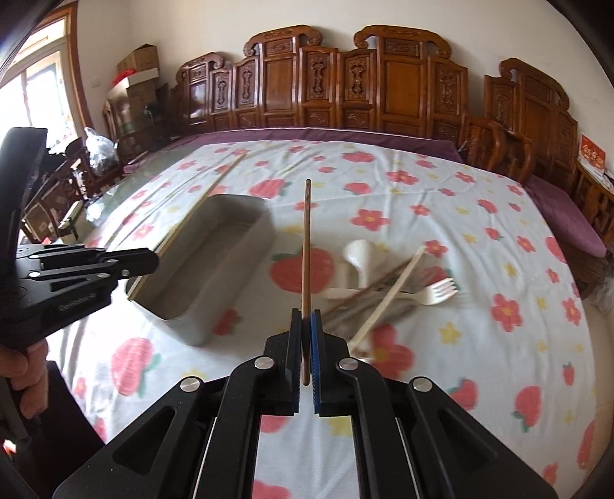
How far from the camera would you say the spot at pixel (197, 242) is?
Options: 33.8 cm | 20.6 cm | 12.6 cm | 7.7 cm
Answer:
33.8 cm
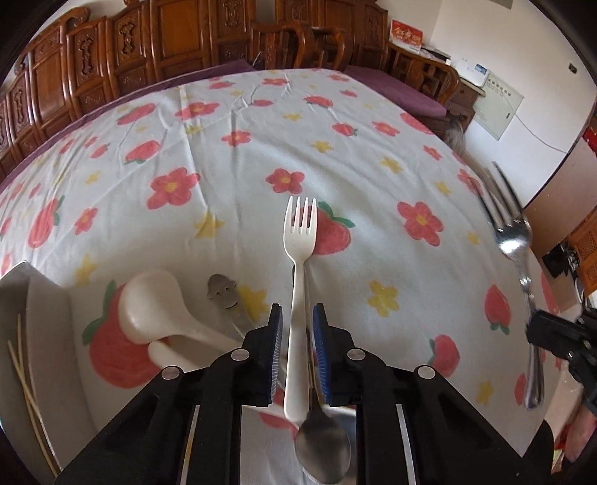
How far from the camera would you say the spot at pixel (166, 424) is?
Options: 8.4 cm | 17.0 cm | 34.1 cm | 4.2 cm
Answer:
4.2 cm
